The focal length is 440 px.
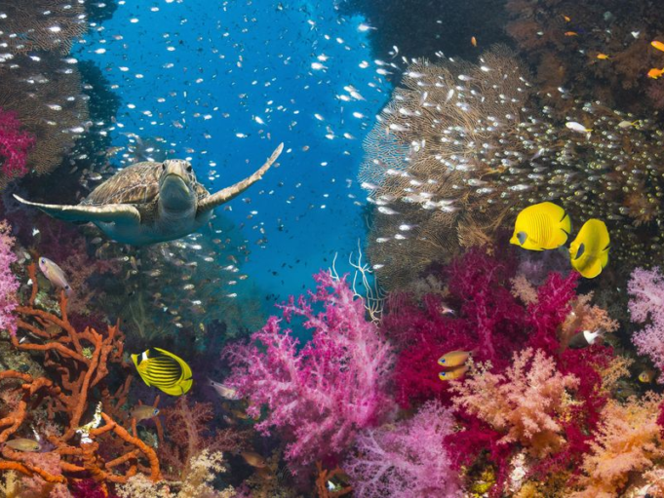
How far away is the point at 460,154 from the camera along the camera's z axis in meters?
7.87

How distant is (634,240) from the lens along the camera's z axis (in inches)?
261

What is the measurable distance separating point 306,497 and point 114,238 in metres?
3.88

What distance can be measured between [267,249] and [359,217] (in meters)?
46.1

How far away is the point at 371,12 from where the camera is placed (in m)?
10.9

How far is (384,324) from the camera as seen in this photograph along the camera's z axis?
5100mm

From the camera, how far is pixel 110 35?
34.8 ft

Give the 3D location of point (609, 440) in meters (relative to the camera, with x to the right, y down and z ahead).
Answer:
(1.73, 1.22, 3.12)

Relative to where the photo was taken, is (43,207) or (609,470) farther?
(43,207)

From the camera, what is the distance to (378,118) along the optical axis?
8.65 m

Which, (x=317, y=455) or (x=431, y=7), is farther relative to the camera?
(x=431, y=7)

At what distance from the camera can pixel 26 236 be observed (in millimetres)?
6170

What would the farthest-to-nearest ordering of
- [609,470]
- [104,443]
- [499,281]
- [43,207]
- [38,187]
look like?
1. [38,187]
2. [499,281]
3. [104,443]
4. [43,207]
5. [609,470]

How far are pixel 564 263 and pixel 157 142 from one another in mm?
8355

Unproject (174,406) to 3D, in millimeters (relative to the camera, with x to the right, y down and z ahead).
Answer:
(-1995, 1993, 5338)

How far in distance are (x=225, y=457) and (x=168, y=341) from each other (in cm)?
180

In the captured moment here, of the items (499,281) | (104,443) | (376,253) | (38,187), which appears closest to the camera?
(104,443)

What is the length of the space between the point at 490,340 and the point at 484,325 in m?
0.14

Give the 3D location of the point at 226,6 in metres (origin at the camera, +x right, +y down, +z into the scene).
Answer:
(-5.23, -11.95, 21.25)

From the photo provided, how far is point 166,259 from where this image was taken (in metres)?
8.27

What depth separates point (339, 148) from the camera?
129 ft

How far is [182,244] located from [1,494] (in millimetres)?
5627
